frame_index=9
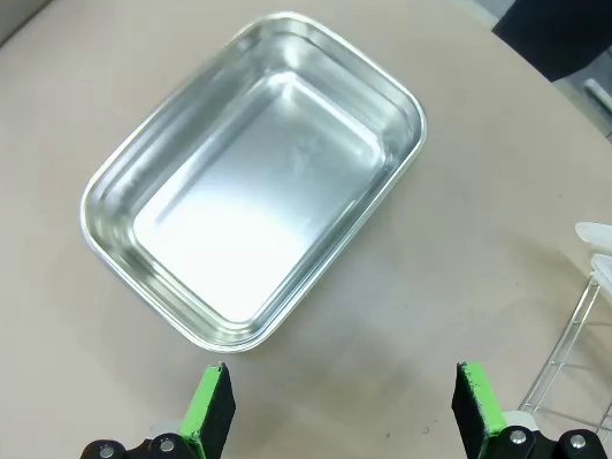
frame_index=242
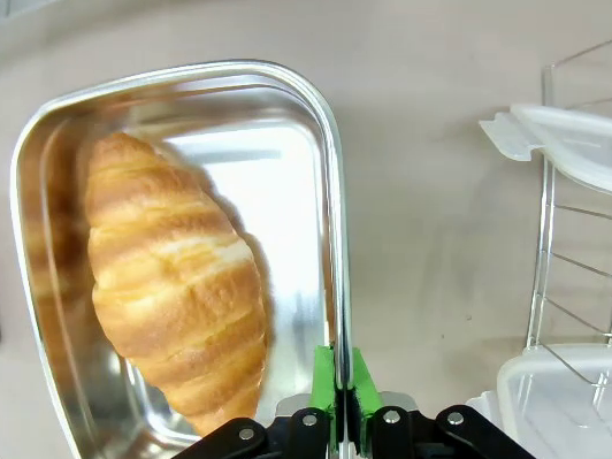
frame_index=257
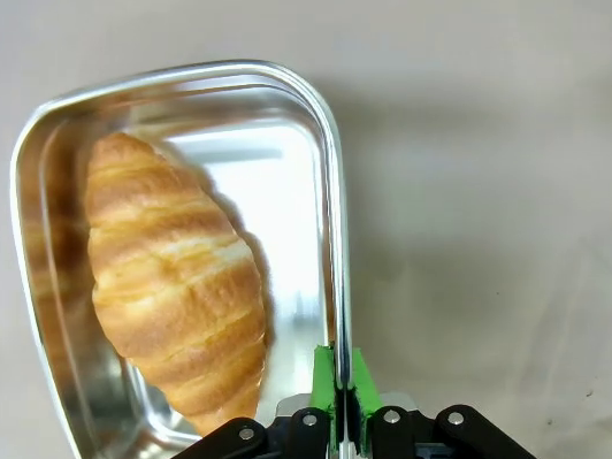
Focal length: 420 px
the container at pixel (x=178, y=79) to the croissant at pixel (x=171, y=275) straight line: 7.1 cm
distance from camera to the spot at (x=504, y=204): 16.2 cm
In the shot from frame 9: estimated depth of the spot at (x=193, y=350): 24.8 cm
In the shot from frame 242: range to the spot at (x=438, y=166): 30.5 cm
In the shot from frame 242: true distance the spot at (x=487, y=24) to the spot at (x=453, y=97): 7.0 cm
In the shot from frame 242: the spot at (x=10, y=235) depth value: 36.9 cm
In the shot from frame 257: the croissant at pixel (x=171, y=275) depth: 14.7 cm
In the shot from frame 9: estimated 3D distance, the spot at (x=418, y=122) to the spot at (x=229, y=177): 12.6 cm
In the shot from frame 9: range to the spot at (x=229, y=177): 27.2 cm
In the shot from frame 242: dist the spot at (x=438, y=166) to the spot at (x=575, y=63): 15.4 cm
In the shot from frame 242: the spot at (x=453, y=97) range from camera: 29.6 cm
